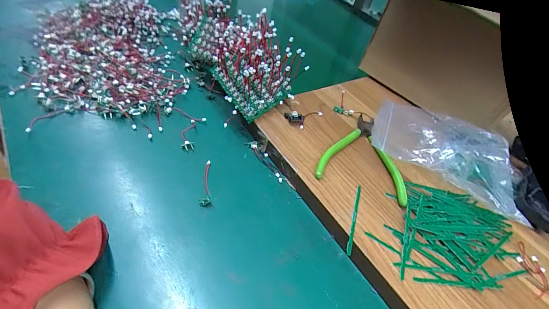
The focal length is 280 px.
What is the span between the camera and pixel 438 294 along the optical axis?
0.834ft

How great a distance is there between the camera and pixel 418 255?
0.902ft

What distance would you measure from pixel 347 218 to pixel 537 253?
0.691 feet

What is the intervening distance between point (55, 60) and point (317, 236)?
45.1 cm

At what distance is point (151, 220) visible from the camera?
293mm

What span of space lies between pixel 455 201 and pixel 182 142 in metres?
0.339

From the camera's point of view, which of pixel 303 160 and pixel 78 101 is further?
pixel 78 101

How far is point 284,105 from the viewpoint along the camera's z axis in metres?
0.399

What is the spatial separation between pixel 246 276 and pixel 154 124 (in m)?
0.237

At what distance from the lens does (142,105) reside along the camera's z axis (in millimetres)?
382

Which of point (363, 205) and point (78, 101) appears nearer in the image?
point (363, 205)

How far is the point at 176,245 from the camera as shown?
0.277 meters

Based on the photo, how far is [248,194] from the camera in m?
0.327

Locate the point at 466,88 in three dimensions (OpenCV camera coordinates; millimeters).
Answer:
(309, -107, 452)

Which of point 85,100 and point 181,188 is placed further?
point 85,100

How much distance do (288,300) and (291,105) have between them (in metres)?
0.253

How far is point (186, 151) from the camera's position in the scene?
357 mm

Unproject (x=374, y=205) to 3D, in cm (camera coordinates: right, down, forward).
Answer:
(11.1, 5.6, 31.2)

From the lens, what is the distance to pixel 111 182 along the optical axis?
0.318 meters

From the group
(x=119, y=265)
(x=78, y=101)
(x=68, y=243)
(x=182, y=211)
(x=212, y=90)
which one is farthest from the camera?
(x=212, y=90)

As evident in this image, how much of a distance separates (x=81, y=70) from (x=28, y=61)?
0.080m

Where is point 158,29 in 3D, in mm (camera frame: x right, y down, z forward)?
(-227, -246, 552)

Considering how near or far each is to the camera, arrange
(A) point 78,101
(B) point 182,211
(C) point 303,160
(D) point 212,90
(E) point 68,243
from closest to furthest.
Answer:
1. (E) point 68,243
2. (B) point 182,211
3. (C) point 303,160
4. (A) point 78,101
5. (D) point 212,90
